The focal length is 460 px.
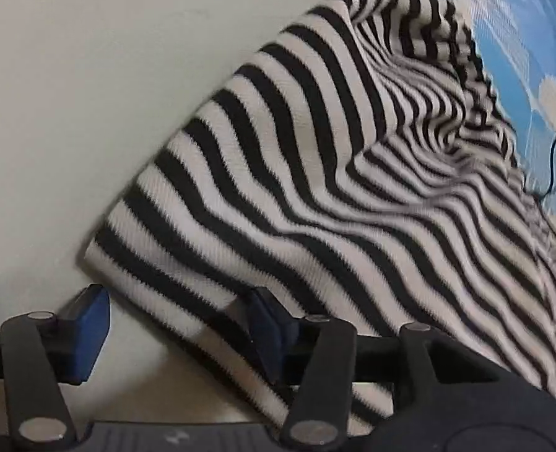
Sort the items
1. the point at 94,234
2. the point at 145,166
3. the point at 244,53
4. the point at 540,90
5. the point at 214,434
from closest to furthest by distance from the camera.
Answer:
the point at 214,434
the point at 94,234
the point at 145,166
the point at 244,53
the point at 540,90

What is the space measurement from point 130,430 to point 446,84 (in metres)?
0.245

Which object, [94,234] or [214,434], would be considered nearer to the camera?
[214,434]

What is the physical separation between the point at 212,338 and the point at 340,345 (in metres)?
0.079

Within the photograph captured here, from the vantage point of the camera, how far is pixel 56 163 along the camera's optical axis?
0.159m

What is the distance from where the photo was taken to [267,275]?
0.166 m

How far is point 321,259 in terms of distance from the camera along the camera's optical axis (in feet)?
0.571

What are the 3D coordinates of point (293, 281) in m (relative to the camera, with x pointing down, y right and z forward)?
(0.020, 0.006, 0.169)

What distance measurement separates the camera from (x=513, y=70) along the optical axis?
47.4cm

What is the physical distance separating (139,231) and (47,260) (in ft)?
0.119

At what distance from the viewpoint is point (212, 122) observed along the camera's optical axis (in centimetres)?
17.5

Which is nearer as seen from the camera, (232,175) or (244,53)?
(232,175)

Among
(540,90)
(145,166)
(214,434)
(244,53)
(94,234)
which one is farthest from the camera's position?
(540,90)

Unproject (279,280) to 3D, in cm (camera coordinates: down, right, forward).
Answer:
(2.0, 0.1, 16.7)

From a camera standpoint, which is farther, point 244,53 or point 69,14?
point 244,53

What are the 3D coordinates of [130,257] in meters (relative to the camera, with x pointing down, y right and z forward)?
(0.012, -0.052, 0.158)

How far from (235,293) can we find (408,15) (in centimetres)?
17.6

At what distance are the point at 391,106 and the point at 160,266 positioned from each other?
133 millimetres

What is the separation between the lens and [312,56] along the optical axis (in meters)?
0.195

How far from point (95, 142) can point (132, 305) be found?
6.7cm

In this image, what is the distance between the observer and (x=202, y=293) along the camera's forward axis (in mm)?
162

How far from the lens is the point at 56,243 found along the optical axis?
0.155 meters

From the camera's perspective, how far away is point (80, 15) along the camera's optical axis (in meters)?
0.172
